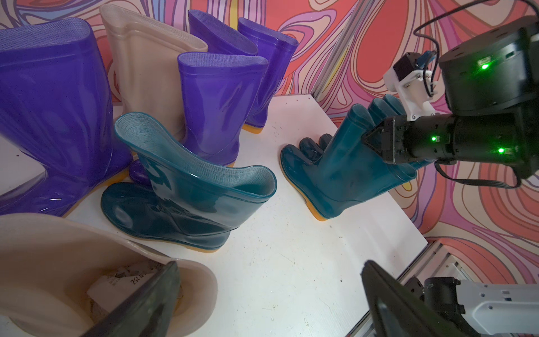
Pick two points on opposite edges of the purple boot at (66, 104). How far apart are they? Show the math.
True span ~ 29.0 cm
Endpoints: (66, 18), (66, 212)
Span in pixels = 212 - 18 = 194 px
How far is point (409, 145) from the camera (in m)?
0.28
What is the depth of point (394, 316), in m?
0.07
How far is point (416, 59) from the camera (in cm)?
27.8
